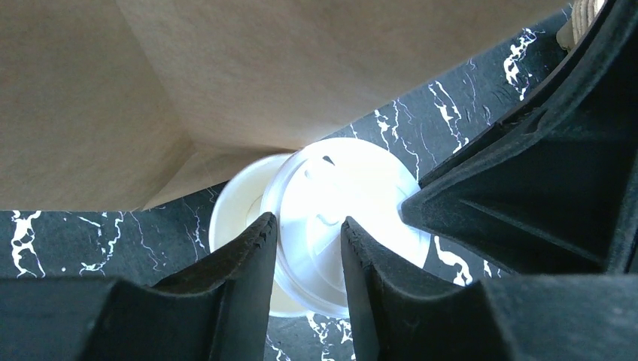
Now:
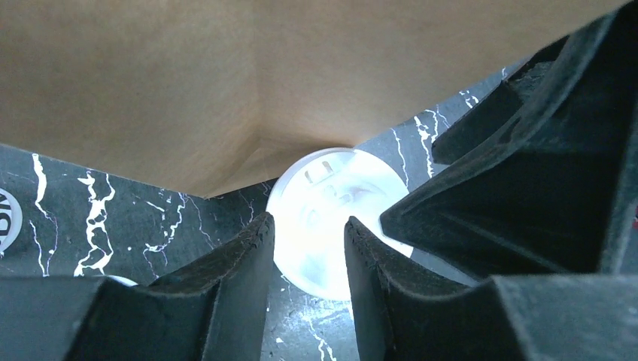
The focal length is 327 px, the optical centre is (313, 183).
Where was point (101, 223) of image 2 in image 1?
[29, 244]
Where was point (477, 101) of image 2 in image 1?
[440, 86]
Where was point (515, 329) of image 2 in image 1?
on the gripper
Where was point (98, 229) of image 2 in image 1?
[25, 251]
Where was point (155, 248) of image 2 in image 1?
[92, 267]
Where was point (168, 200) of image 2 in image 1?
[103, 214]
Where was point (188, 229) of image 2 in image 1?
[128, 243]
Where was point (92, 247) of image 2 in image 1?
[21, 271]
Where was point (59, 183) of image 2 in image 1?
out of view
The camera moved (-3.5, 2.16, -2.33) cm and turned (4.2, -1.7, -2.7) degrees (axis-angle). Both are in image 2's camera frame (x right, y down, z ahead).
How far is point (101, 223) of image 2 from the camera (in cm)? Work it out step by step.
Same point in image 1: (29, 244)
Lens distortion: small
With the camera's turn undone = (29, 244) rotated by (-4.2, 1.7, 2.7) degrees = (39, 254)
Shift in x = 39 - 101 = -62 px
Pixels from centre = 39 - 313 = -274 px
Depth = (focal length * move right - pixels from centre * move ahead) / shift = (327 * (-3.5) - (-274) * (-2.33)) / (-62) = (-1144.5 - 638.42) / (-62) = -1782.92 / (-62) = 28.8 cm
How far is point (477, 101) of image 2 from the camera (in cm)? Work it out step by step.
Same point in image 1: (440, 86)
Lens distortion: small
With the camera's turn undone = (440, 86) rotated by (-4.2, 1.7, 2.7) degrees = (453, 117)
Shift in x = 453 - 477 = -24 px
Pixels from centre = 453 - 313 = 140 px
Depth = (focal length * move right - pixels from centre * move ahead) / shift = (327 * (-3.5) - 140 * (-2.33)) / (-24) = (-1144.5 - (-326.2)) / (-24) = -818.3 / (-24) = 34.1 cm
